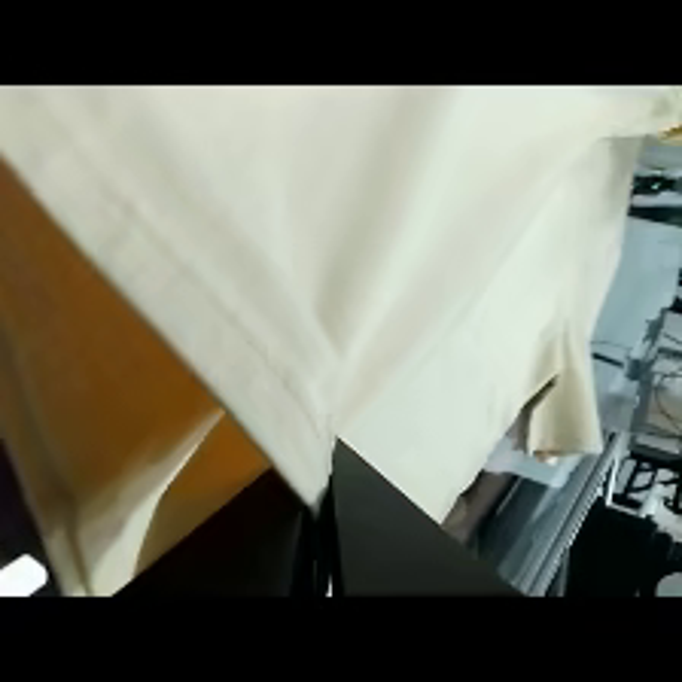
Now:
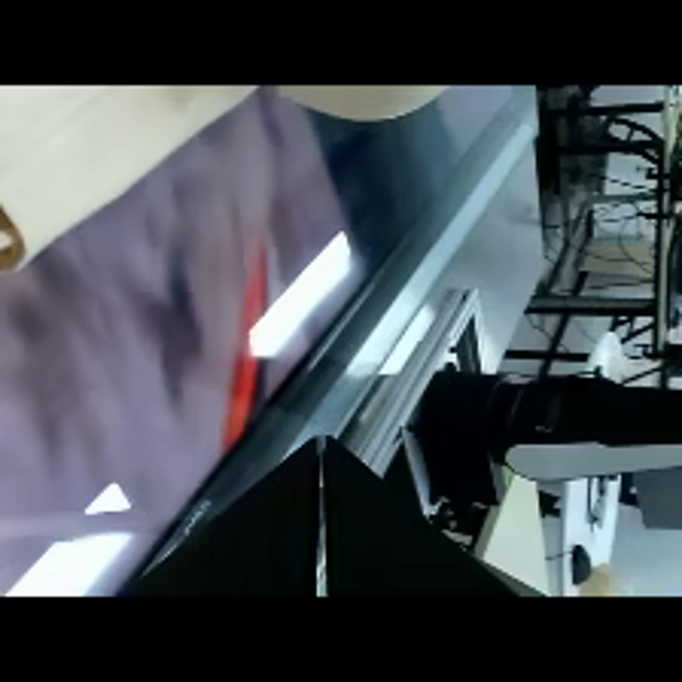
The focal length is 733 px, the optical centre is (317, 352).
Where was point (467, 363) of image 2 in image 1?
[599, 497]
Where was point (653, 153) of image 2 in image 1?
out of view
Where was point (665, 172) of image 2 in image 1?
out of view
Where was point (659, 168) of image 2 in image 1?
out of view
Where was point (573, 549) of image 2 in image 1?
out of view
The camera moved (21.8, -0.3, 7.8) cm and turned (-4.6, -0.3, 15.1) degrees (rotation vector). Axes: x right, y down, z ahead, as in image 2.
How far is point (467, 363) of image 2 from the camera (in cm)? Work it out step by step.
Match in image 1: (599, 497)
Lens distortion: small
With the camera's turn undone = (599, 497) rotated by (4.6, 0.3, -15.1) degrees = (621, 360)
Parallax in x = 621 - 467 = 154 px
Pixels from centre = 621 - 317 = 304 px
Depth = (focal length · move right - pixels from centre · move ahead) / parallax = (733 · 21.8 - 304 · 7.8) / 154 = (15979.4 - 2371.2) / 154 = 13608.2 / 154 = 88.4 cm
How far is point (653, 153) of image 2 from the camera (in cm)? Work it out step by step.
Match in image 1: out of view, so can't triangulate
Depth ≈ 264.3 cm
